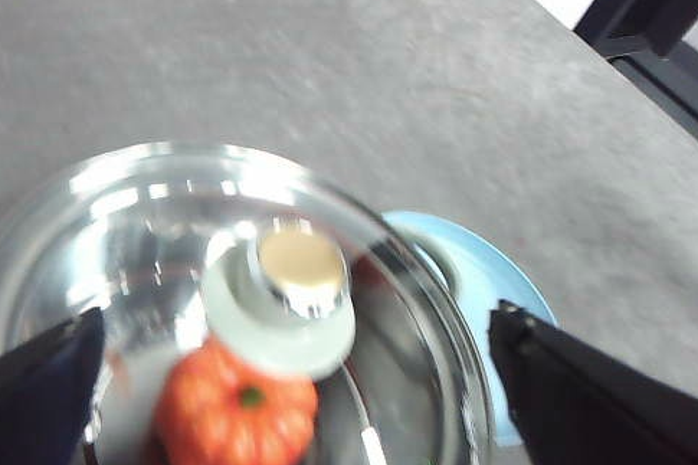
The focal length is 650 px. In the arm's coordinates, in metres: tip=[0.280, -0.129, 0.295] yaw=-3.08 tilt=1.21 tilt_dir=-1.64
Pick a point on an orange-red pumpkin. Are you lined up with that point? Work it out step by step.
Orange-red pumpkin: pixel (233, 429)
Going straight down, the gripper lands: below the image
Gap right in the image ≈ 0.026 m
Gap up in the image ≈ 0.070 m
Image right, in the arm's axes = (cos(yaw), sin(yaw)) = (cos(-3.08), sin(-3.08)) = (-0.998, -0.062)
Image up, in the arm's axes = (-sin(yaw), cos(yaw)) = (0.062, -0.998)
Move = gap right × image right + gap up × image up = 0.026 × (-0.998, -0.062) + 0.070 × (0.062, -0.998) = (-0.022, -0.071) m
Goal = tip + move = (0.280, -0.129) + (-0.022, -0.071) = (0.258, -0.200) m
Length of the move = √((-0.022)² + (-0.071)²) = 0.074 m
Lined up (within 0.02 m)? 0.074 ≥ 0.02, so no
